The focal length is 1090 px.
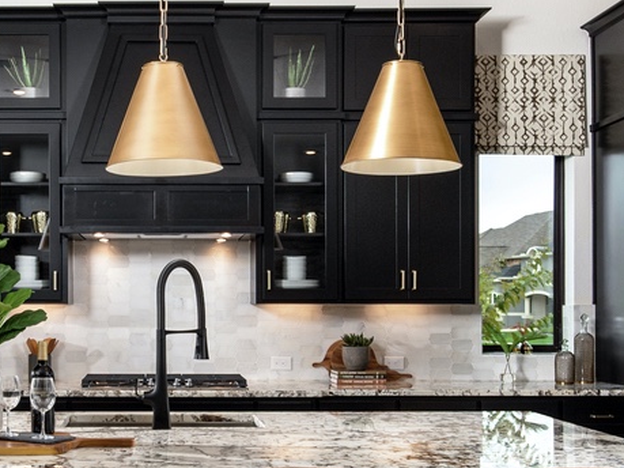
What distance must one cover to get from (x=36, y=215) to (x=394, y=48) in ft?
6.57

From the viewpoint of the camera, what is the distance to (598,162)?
6.11 metres

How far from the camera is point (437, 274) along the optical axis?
567 cm

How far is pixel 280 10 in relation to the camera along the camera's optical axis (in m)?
5.55

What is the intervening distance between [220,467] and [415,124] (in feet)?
3.43

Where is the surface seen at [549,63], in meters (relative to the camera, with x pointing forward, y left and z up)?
(6.12, -1.22, 0.89)

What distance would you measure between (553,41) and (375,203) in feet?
4.63

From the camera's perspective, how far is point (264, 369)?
19.2 feet

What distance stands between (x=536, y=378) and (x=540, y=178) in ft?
3.53

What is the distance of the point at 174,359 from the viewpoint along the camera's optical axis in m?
5.75

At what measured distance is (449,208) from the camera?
18.6 feet

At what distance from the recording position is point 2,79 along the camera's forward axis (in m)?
5.40

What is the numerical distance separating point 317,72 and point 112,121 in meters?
1.06

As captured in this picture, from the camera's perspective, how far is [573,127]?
6.10 metres

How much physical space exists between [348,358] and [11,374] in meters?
1.78

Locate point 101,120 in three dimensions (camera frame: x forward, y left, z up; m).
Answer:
(5.35, 1.06, 0.56)

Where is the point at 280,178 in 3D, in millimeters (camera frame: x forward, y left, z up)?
(5579, 181, 272)

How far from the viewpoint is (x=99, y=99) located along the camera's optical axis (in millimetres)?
5358
